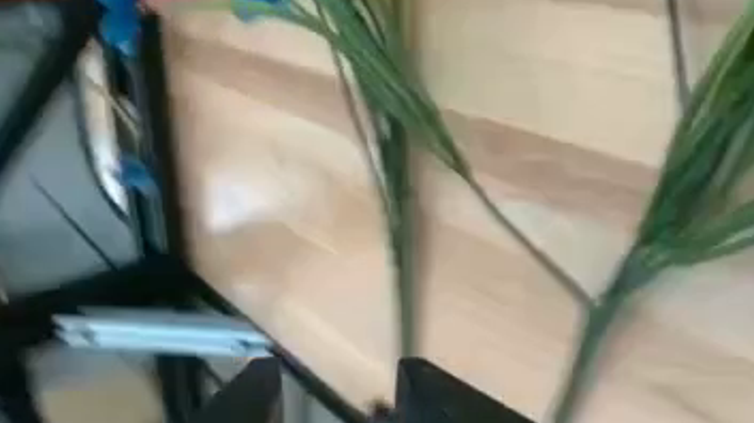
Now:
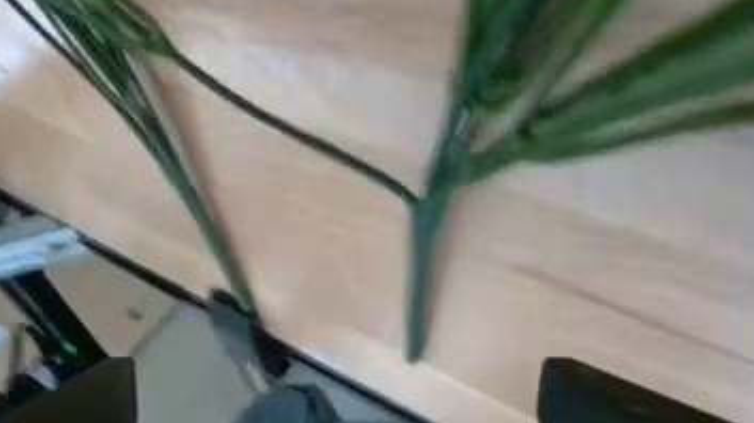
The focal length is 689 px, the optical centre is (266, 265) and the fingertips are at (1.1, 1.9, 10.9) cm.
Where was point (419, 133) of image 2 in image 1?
[604, 268]
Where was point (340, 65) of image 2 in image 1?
[564, 217]
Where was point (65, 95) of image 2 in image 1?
[335, 218]
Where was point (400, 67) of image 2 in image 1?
[605, 223]
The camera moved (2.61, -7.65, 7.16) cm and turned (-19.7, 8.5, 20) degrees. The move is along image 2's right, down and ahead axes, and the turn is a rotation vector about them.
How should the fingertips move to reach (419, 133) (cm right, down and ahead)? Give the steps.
Match in image 1: (604, 268)
Lens distortion: small
Corrected for the turn = (604, 268) rotated by (19.7, -8.5, -20) degrees = (448, -72)
Parallax in y = -72 − 133 = -205 px
Pixels from centre = -72 − 265 = -337 px
Depth = (focal length × move down − pixels from centre × move ahead) / parallax = (689 × (-7.65) − (-337) × 7.16) / (-205) = (-5270.85 − (-2412.92)) / (-205) = -2857.93 / (-205) = 13.9 cm
Right of the camera = (x − centre x) × depth / focal length = (419 − 266) × 13.9 / 689 = 3.1 cm
Down from the camera = (y − centre y) × depth / focal length = (133 − 265) × 13.9 / 689 = -2.7 cm
Offset = (right, down, depth) − fingertips = (3.1, -2.7, 13.9) − (1.1, 1.9, 10.9) = (2.0, -4.6, 3.0) cm
If I closed now, would that point be between the fingertips? no
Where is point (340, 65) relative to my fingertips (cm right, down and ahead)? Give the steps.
Match in image 1: (564, 217)
Lens distortion: small
Corrected for the turn = (564, 217) rotated by (19.7, -8.5, -20) degrees = (397, -115)
Parallax in y = -115 − 65 = -180 px
Pixels from centre = -115 − 265 = -380 px
Depth = (focal length × move down − pixels from centre × move ahead) / parallax = (689 × (-7.65) − (-380) × 7.16) / (-180) = (-5270.85 − (-2720.8)) / (-180) = -2550.05 / (-180) = 14.2 cm
Right of the camera = (x − centre x) × depth / focal length = (340 − 266) × 14.2 / 689 = 1.5 cm
Down from the camera = (y − centre y) × depth / focal length = (65 − 265) × 14.2 / 689 = -4.1 cm
Offset = (right, down, depth) − fingertips = (1.5, -4.1, 14.2) − (1.1, 1.9, 10.9) = (0.4, -6.0, 3.3) cm
If I closed now, would that point be between the fingertips? no
